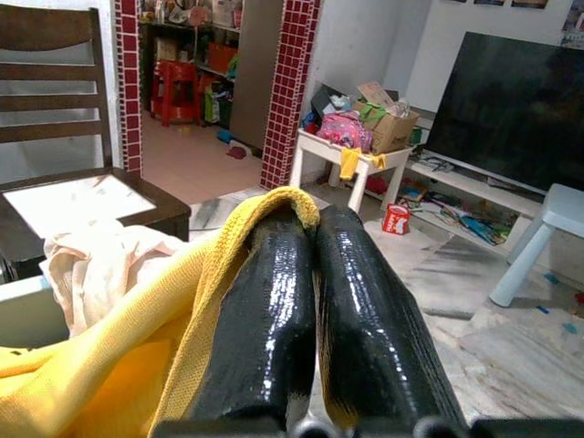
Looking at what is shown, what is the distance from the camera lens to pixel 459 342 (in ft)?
4.30

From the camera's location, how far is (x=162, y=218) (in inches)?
37.17

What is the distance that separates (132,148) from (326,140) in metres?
0.93

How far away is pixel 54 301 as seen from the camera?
0.40 metres

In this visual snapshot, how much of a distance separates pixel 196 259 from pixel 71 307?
0.37m

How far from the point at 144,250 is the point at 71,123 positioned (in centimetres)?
89.6

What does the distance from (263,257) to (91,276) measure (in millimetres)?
395

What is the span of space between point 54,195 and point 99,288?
0.73m

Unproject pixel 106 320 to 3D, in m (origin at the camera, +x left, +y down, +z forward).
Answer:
(0.062, 0.035, 0.124)

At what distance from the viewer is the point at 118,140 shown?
1237 mm

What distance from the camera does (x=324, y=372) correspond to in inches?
2.53

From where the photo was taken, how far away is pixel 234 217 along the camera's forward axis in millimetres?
86

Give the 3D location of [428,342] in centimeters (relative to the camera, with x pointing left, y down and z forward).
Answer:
(-2.3, 2.1, 6.3)

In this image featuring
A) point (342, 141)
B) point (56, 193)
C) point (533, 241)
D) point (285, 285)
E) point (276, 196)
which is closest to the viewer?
point (285, 285)

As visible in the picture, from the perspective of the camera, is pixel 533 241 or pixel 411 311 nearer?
pixel 411 311

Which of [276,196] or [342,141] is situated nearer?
[276,196]

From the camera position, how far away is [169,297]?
10.8cm

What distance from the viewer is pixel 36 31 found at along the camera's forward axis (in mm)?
968

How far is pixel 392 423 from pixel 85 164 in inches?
54.41

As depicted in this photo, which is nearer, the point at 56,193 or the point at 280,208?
the point at 280,208

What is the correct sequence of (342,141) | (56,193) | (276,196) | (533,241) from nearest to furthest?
(276,196) → (56,193) → (533,241) → (342,141)

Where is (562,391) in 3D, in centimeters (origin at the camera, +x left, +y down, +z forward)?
(-87.8, 56.4, 119.8)

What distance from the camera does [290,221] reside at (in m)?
0.08
